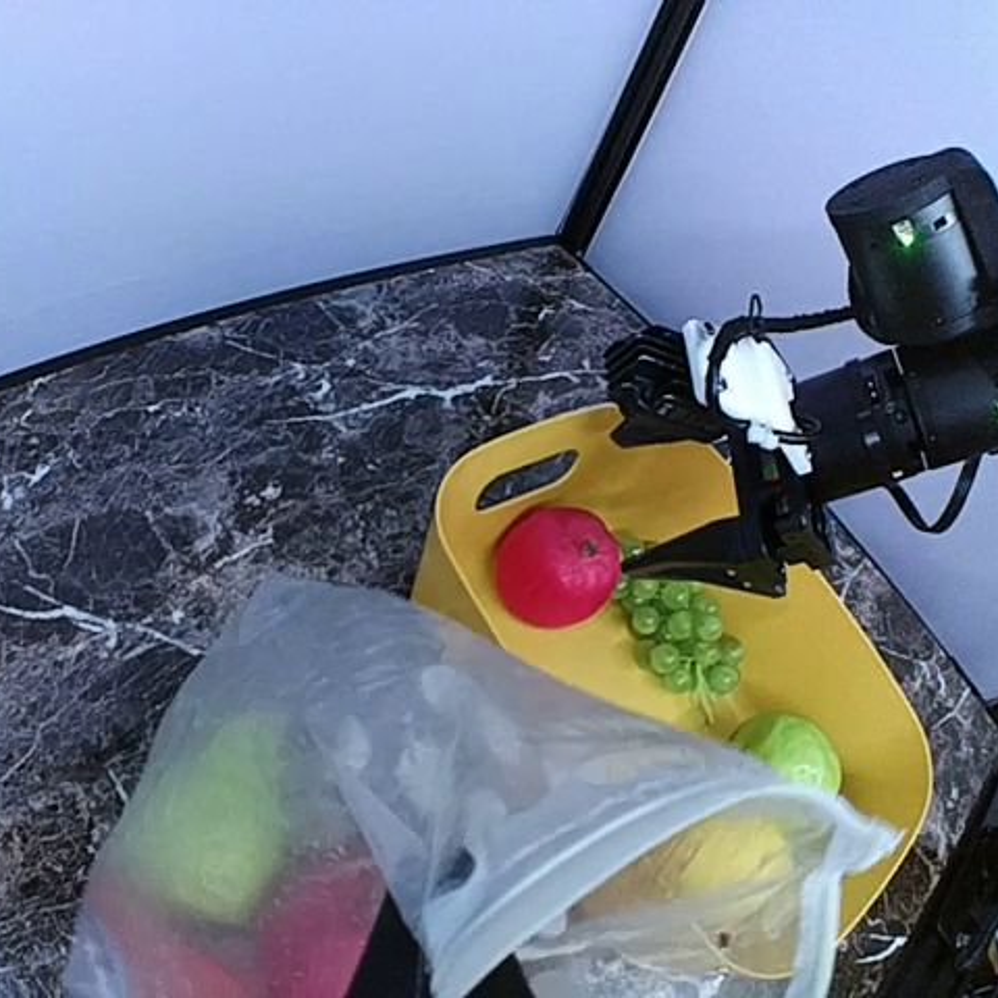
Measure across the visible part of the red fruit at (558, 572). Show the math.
True size ≈ 7.3 cm
Edges: (558, 508), (558, 626)
Size in the image = 626 − 508 = 118 px
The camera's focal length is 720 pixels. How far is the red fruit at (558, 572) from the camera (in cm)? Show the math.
Distance = focal length × true size / size in the image = 720 × 7.3 / 118 = 44.5 cm
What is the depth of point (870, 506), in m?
0.640
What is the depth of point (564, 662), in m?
0.438
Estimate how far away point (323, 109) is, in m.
0.492
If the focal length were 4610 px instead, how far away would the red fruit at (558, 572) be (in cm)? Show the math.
Distance = focal length × true size / size in the image = 4610 × 7.3 / 118 = 285.2 cm
